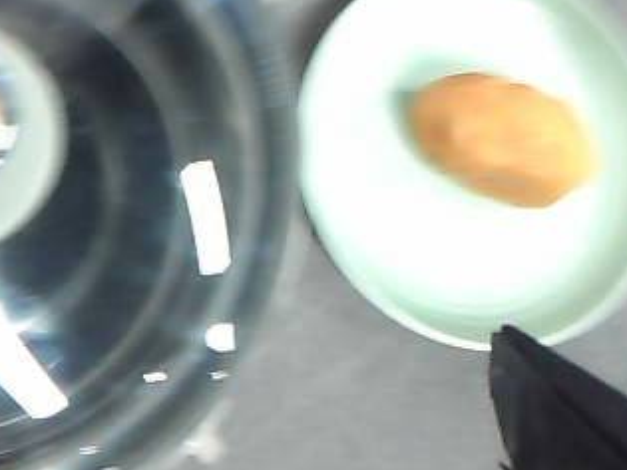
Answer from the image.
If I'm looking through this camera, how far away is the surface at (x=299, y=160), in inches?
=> roughly 12.6in
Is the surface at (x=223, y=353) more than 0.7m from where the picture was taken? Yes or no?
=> no
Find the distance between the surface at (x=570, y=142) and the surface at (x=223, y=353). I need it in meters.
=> roughly 0.231m
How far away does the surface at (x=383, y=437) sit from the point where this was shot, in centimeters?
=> roughly 46.4cm
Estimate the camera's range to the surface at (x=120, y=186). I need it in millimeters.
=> roughly 402mm
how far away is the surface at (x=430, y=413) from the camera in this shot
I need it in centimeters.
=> roughly 47.2cm
